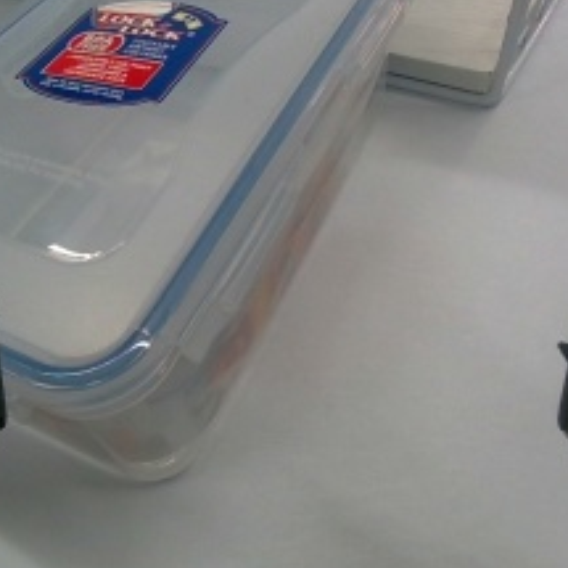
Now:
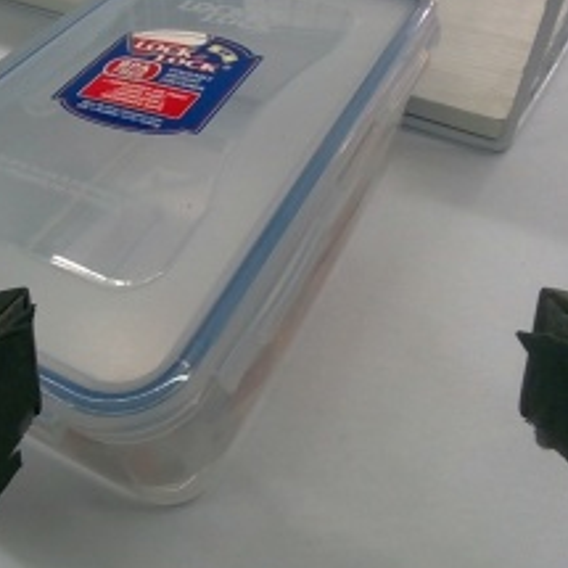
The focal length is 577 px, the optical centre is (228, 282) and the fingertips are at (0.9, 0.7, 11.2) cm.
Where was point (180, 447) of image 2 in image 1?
[158, 422]
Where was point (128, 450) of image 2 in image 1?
[103, 427]
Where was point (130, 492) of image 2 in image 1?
[114, 469]
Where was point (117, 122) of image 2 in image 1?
[80, 98]
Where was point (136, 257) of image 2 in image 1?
[97, 230]
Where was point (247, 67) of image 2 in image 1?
[211, 32]
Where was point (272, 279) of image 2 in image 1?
[236, 243]
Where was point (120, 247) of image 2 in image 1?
[81, 221]
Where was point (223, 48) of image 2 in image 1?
[188, 15]
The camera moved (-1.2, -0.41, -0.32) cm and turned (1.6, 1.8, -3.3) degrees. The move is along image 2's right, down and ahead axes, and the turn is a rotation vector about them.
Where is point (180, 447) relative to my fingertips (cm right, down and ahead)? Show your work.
Match in image 1: (158, 422)
Lens distortion: small
With the camera's turn undone = (158, 422) rotated by (-1.6, -1.8, 3.3) degrees = (130, 435)
Shift in x = 130 − 180 = -50 px
Pixels from centre = 130 − 228 = -98 px
Depth = (focal length × move right − pixels from centre × move ahead) / shift = (577 × (-1.2) − (-98) × (-0.32)) / (-50) = (-692.4 − 31.36) / (-50) = -723.76 / (-50) = 14.5 cm
Right of the camera = (x − centre x) × depth / focal length = (180 − 228) × 14.5 / 577 = -1.2 cm
Down from the camera = (y − centre y) × depth / focal length = (447 − 282) × 14.5 / 577 = 4.1 cm
Offset = (right, down, depth) − fingertips = (-1.2, 4.1, 14.5) − (0.9, 0.7, 11.2) = (-2.1, 3.4, 3.3) cm
Would closing now pinch that exact spot? no
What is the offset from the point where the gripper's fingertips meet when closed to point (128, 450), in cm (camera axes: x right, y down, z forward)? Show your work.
Match in image 1: (103, 427)
Lens distortion: small
With the camera's turn undone = (103, 427) rotated by (-1.6, -1.8, 3.3) degrees = (74, 437)
Shift in x = 74 − 128 = -54 px
Pixels from centre = 74 − 228 = -154 px
Depth = (focal length × move right − pixels from centre × move ahead) / shift = (577 × (-1.2) − (-154) × (-0.32)) / (-54) = (-692.4 − 49.28) / (-54) = -741.68 / (-54) = 13.7 cm
Right of the camera = (x − centre x) × depth / focal length = (128 − 228) × 13.7 / 577 = -2.4 cm
Down from the camera = (y − centre y) × depth / focal length = (450 − 282) × 13.7 / 577 = 4.0 cm
Offset = (right, down, depth) − fingertips = (-2.4, 4.0, 13.7) − (0.9, 0.7, 11.2) = (-3.3, 3.3, 2.5) cm
Would closing now pinch that exact spot? no
